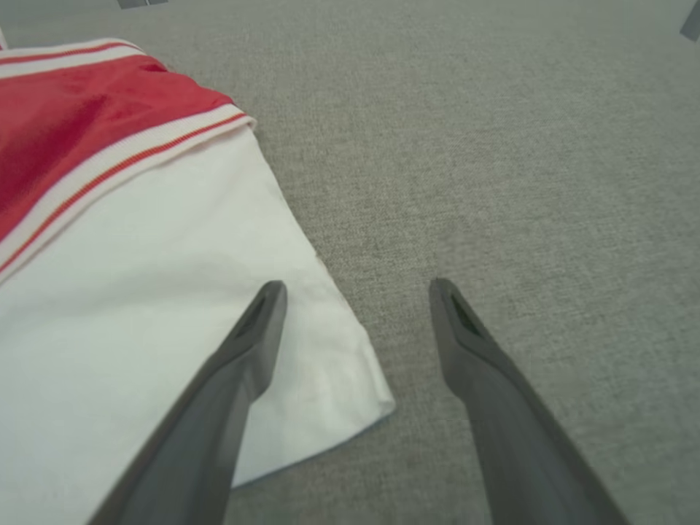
1. Looking at this photo, what's the depth of the spot at pixel (10, 498)?
Roughly 3.2 inches.
2. Please report the distance between the lens and the spot at pixel (384, 495).
Roughly 3.3 inches.
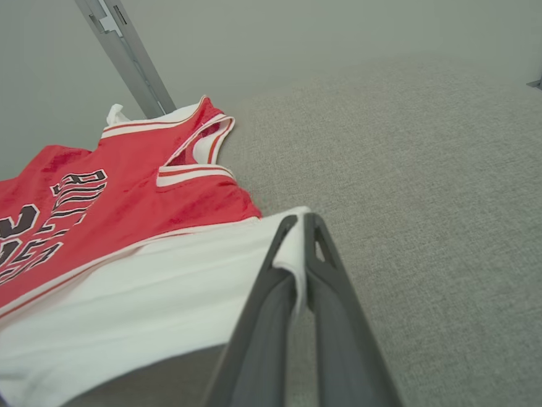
3. Looking at this photo, what's the depth of the spot at pixel (449, 263)?
Roughly 6.5 inches.
4. Please report the distance between the lens and the spot at pixel (243, 7).
Roughly 24.2 inches.
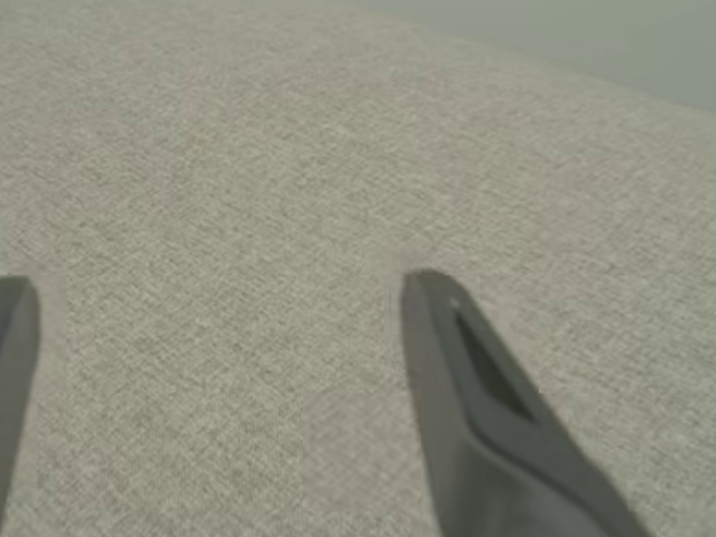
5. Looking at this photo, what's the depth of the spot at pixel (318, 168)?
Roughly 12.0 inches.
6. Please report the distance between the lens and the spot at pixel (238, 194).
Roughly 11.4 inches.
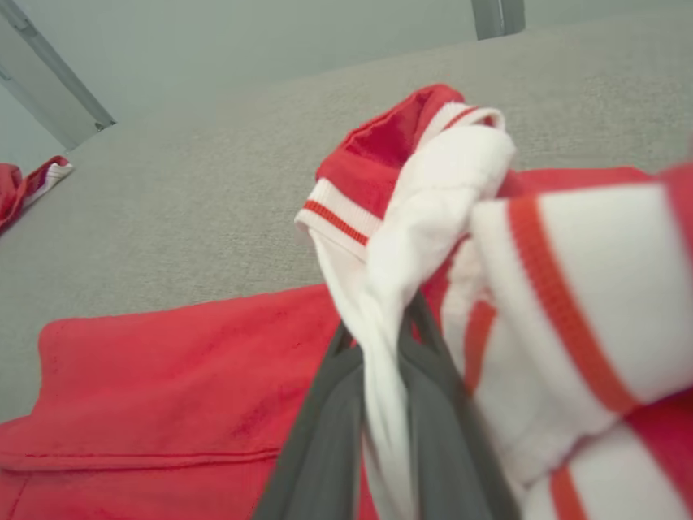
7. Looking at this photo, what's the depth of the spot at pixel (515, 54)?
Roughly 10.9 inches.
8. Please report the distance between the lens and the spot at pixel (46, 54).
Roughly 38.1 inches.
